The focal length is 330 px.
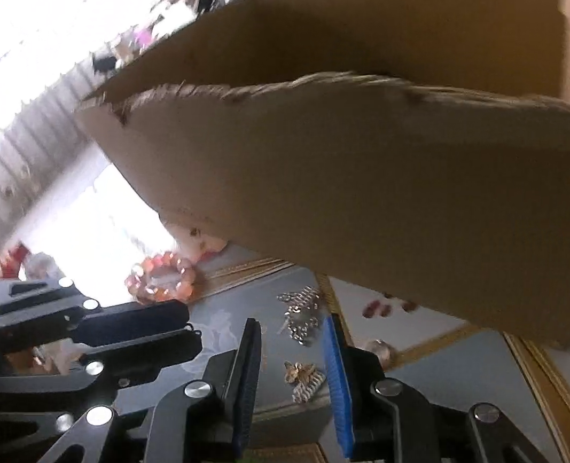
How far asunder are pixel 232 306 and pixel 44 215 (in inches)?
79.30

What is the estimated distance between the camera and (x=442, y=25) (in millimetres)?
204

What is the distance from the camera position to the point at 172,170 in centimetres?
16.4

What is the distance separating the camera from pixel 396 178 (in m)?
0.087

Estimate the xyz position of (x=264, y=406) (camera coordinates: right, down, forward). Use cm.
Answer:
(-1.0, 7.8, 13.3)

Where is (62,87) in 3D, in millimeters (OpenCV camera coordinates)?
(-1625, -1078, 1846)

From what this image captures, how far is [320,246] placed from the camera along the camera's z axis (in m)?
0.146

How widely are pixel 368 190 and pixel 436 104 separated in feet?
0.130

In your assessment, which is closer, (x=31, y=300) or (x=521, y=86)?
(x=31, y=300)

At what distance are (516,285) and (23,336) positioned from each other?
0.687 ft

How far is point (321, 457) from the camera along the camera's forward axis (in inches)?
4.34

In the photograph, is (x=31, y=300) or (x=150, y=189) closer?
(x=31, y=300)

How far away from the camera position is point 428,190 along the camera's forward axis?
3.30 inches

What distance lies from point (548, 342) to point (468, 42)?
0.225 m

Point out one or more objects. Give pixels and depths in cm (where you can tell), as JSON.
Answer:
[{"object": "bracelet", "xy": [162, 277]}, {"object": "box", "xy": [400, 194], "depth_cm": 9.1}]

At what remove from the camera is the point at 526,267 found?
81 mm

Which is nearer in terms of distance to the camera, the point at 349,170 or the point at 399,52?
the point at 349,170

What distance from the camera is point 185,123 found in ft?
0.389
